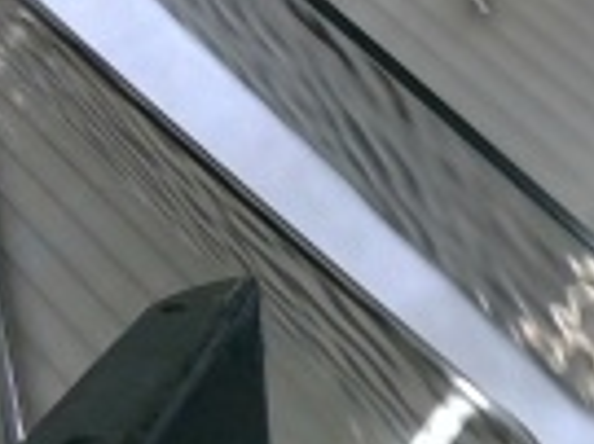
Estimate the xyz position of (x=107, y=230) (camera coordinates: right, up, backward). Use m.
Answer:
(-0.051, -0.003, -0.286)

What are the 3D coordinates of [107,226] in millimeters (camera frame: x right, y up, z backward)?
(-51, -2, -287)

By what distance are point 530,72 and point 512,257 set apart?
10.2cm

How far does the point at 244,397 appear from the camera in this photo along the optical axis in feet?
0.308

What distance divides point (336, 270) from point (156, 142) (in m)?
0.060

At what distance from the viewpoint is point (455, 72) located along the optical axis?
0.299 m

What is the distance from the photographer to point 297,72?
0.854ft

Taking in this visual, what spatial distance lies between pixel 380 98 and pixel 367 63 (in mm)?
10

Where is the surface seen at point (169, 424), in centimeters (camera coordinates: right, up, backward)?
(-0.9, -1.6, -7.6)

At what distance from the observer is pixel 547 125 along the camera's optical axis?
0.927 ft

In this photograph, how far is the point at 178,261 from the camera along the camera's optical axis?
0.907 ft

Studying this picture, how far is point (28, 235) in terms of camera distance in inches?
11.42

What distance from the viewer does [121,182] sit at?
290 millimetres

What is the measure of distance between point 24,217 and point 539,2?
172 millimetres

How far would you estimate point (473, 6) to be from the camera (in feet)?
1.024

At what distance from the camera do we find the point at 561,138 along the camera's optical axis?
27.9 centimetres
